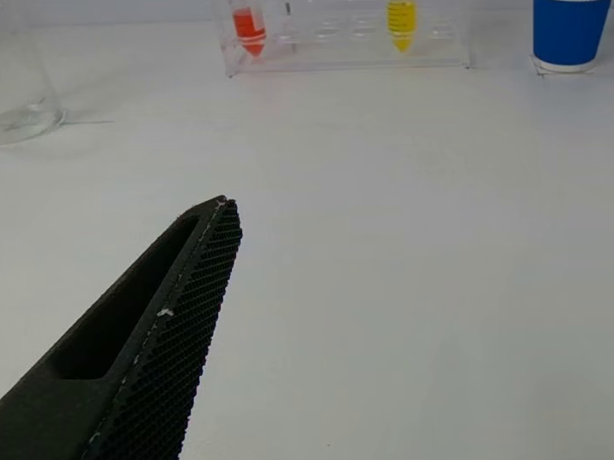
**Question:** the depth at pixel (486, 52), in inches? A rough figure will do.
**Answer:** 21

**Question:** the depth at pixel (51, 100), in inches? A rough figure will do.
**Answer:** 20

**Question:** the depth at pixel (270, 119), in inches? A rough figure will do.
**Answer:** 19

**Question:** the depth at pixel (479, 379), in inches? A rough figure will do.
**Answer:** 9

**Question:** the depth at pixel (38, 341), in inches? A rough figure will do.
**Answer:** 12

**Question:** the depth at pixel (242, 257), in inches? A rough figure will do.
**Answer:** 13

